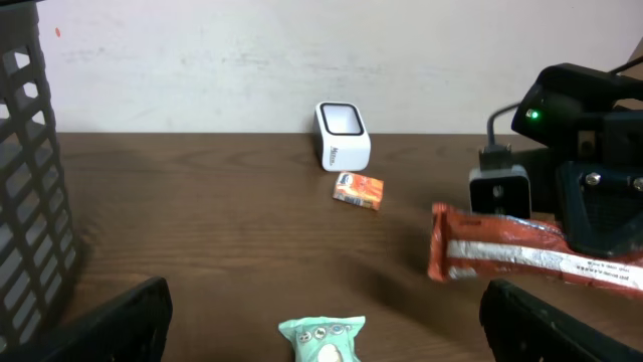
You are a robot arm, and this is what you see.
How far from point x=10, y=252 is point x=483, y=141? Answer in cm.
Somewhere around 86.5 cm.

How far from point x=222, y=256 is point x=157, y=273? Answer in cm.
Somewhere around 7.3 cm.

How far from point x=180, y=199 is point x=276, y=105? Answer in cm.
Somewhere around 28.0 cm.

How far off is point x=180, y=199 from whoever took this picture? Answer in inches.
Estimated at 18.7 in.

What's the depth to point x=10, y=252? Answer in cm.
Close to 21.8 cm.

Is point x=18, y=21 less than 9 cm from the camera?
no

